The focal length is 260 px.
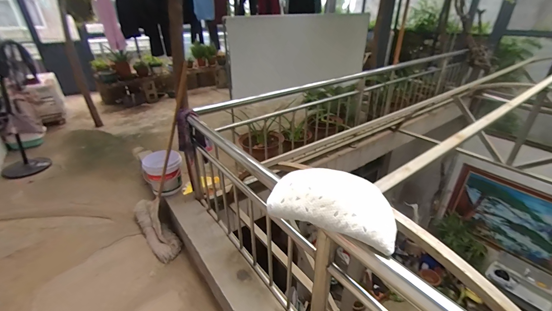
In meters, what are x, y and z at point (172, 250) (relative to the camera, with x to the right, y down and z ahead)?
(-0.664, 0.606, 1.683)

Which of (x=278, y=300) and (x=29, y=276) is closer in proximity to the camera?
(x=278, y=300)

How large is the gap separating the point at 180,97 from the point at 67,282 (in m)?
1.24

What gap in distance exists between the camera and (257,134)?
8.015 feet

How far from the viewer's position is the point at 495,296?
0.65 m

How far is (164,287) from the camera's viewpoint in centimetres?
152.1

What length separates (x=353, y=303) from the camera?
1.22m

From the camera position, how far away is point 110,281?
1.54 m

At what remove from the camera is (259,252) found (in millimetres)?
1336

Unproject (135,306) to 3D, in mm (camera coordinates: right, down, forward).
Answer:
(-771, 826, 1435)

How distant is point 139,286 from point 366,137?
2278 mm

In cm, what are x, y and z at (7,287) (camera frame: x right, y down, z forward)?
(-151.6, 74.6, 148.3)

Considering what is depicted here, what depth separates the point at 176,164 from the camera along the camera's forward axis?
1.80 m

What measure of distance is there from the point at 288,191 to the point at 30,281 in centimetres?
177.1

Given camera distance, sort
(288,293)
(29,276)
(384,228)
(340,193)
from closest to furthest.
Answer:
(384,228), (340,193), (288,293), (29,276)

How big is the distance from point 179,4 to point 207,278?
1.42 metres

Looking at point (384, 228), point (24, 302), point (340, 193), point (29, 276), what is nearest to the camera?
point (384, 228)

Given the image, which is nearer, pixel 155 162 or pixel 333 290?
pixel 333 290

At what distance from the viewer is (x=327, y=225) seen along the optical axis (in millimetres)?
701

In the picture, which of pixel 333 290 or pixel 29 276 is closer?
pixel 333 290

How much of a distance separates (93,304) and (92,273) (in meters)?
0.21

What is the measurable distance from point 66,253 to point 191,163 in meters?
1.01

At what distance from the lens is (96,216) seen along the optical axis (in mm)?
1957
